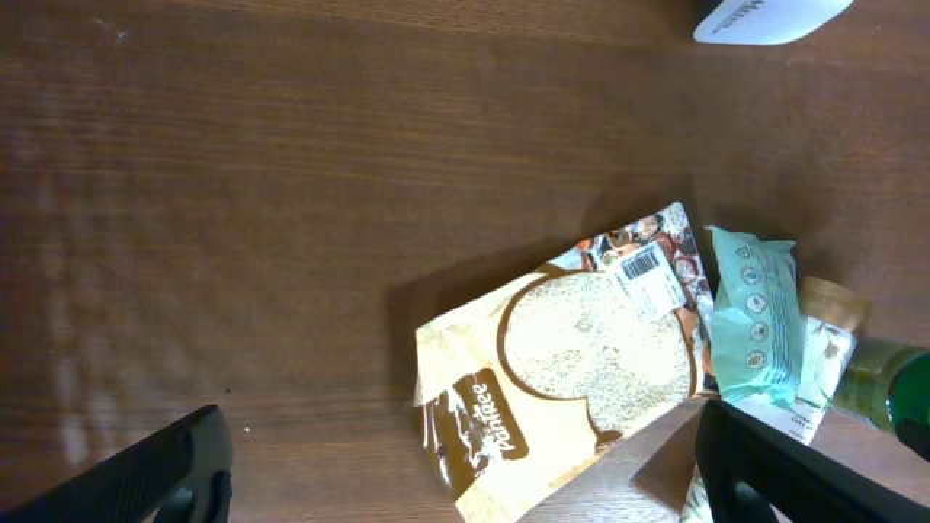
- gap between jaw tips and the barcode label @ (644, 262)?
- Estimated at 11 inches.
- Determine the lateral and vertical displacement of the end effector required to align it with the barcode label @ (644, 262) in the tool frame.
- You'd move 5 inches to the right and 3 inches down.
